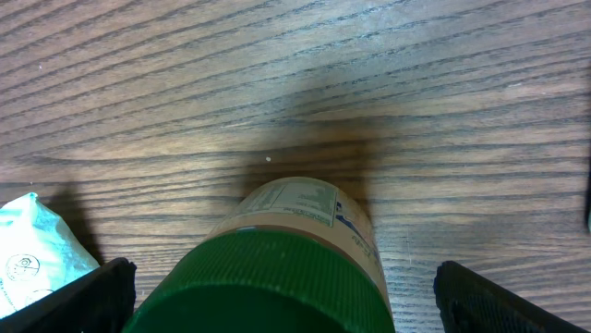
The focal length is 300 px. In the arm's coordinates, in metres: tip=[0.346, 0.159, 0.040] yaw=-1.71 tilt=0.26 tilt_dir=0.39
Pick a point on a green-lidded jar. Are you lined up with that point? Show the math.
Green-lidded jar: pixel (282, 273)
Spot straight below the gripper: (306, 219)
Error right in the image ≈ 0.002 m
Error up in the image ≈ 0.021 m (measured parallel to the ground, though from here the point appears below the landing spot)
Image right, in the arm's axes = (cos(yaw), sin(yaw)) = (cos(-1.71), sin(-1.71)) = (-0.139, -0.990)
Image up, in the arm's axes = (-sin(yaw), cos(yaw)) = (0.990, -0.139)
Move = error right × image right + error up × image up = 0.002 × (-0.139, -0.990) + 0.021 × (0.990, -0.139) = (0.021, -0.005) m
Target = tip + move = (0.346, 0.159) + (0.021, -0.005) = (0.367, 0.154) m
Length of the move = √(0.021² + (-0.005)²) = 0.022 m
Lined up (within 0.02 m)? 0.022 ≥ 0.02, so no
